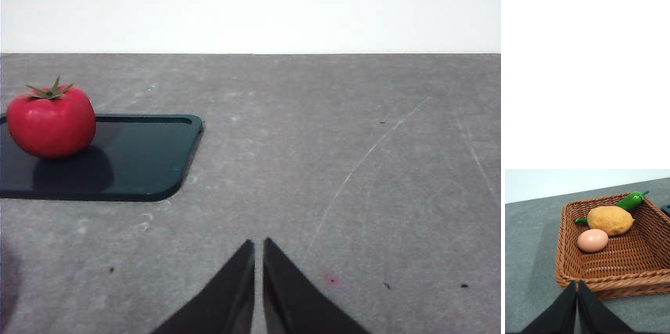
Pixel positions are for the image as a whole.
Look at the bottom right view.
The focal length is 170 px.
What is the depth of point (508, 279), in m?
0.316
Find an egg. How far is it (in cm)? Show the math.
Pixel: (592, 240)
Edge pixels: (577, 240), (608, 240)
Size in the image = 608 - 577 = 31 px
Real size: about 5.9 cm
Distance = focal length * real size / size in the image = 170 * 5.9 / 31 = 32.4 cm
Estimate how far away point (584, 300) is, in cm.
9.1
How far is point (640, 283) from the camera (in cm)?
19.7
